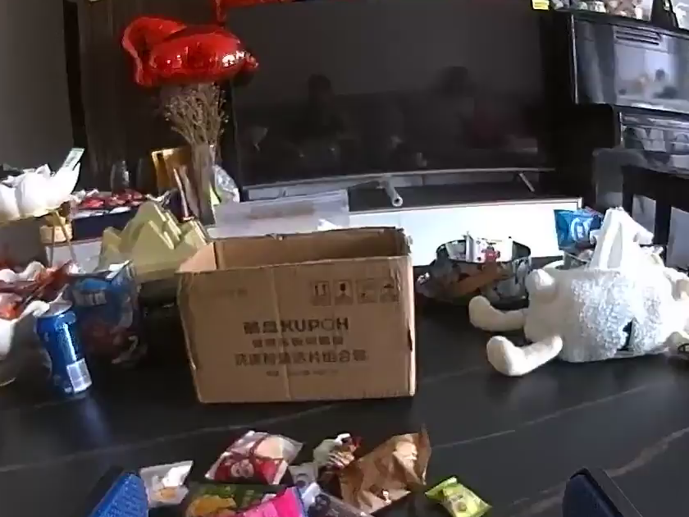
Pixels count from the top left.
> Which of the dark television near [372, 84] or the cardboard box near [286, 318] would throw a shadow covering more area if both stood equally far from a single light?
the dark television
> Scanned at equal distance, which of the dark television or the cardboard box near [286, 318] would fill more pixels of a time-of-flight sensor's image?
the dark television
